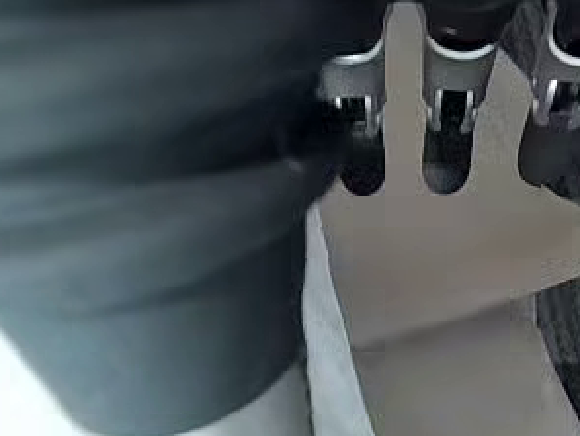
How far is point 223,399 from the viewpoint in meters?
0.065

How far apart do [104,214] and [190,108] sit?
1.2 centimetres

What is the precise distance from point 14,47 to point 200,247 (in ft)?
0.068

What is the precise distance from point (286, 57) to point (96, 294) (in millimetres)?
27

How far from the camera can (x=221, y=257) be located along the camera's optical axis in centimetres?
5.7

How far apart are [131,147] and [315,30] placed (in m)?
0.019

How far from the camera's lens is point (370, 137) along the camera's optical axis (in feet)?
0.482

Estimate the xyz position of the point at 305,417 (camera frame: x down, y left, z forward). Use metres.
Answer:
(0.027, -0.002, 0.077)

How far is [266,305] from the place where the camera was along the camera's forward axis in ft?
0.210

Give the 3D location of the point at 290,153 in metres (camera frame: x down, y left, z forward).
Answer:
(-0.006, 0.000, 0.058)

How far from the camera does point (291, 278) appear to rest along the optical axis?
0.217 feet

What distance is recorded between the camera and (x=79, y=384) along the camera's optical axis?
0.207 ft

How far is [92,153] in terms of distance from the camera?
0.167ft

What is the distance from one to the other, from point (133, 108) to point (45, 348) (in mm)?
28

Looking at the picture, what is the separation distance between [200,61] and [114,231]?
17 mm

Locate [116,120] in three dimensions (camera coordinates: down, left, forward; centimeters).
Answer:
(-0.7, 1.3, 4.9)

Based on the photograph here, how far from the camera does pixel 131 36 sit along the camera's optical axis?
0.153 feet

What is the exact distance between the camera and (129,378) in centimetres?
6.2
